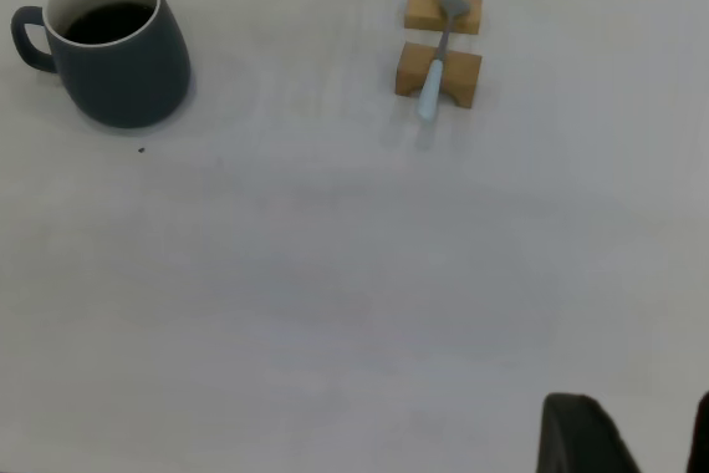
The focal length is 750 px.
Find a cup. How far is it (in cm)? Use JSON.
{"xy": [121, 65], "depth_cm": 51.4}
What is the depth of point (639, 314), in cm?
50.3
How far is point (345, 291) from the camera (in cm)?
50.7
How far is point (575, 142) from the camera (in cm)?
57.0
